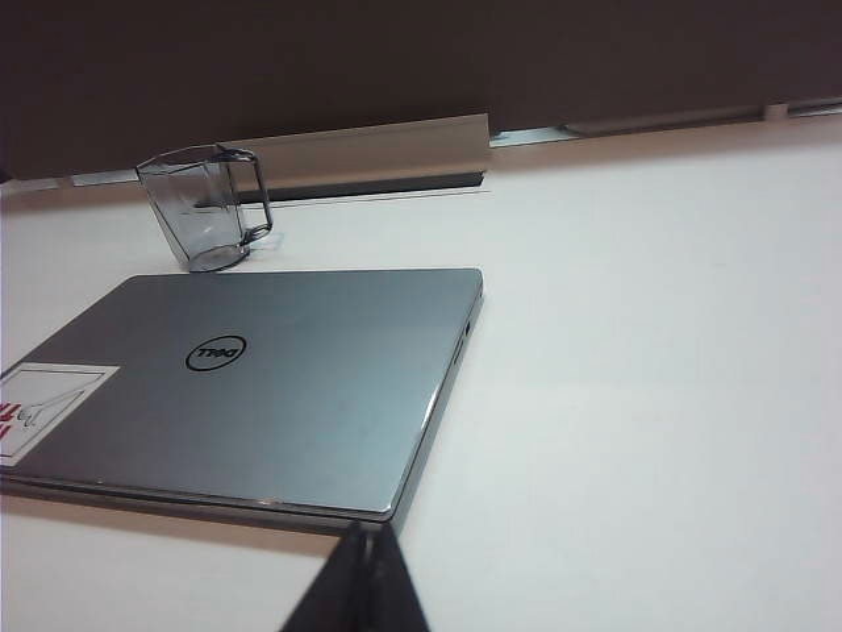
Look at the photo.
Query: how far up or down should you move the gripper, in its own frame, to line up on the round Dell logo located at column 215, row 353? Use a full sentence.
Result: For the arm to point straight at the round Dell logo located at column 215, row 353, its up/down shift in the gripper's own frame is 5.9 inches down.
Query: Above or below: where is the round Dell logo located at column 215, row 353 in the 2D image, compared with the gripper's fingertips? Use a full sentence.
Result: In the 2D image, the round Dell logo located at column 215, row 353 is above the gripper's fingertips.
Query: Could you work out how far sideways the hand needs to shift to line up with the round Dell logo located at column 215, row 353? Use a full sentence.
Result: The left-right offset of the round Dell logo located at column 215, row 353 with respect to the end effector is 5.5 inches left.
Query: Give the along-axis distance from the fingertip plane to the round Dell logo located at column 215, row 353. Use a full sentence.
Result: For the fingertips to be even with the round Dell logo located at column 215, row 353, the arm must advance 10.4 inches.
